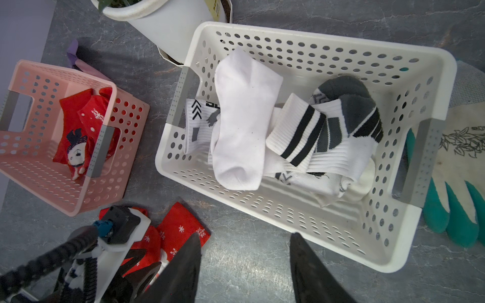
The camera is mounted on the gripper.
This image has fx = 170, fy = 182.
**What's the fingertip-to-target distance if the target is the plain white sock near (248, 84) in cm?**
18.2

**Is the white basket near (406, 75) less than 60 centimeters from where the fingers end? Answer yes or no.**
Yes.

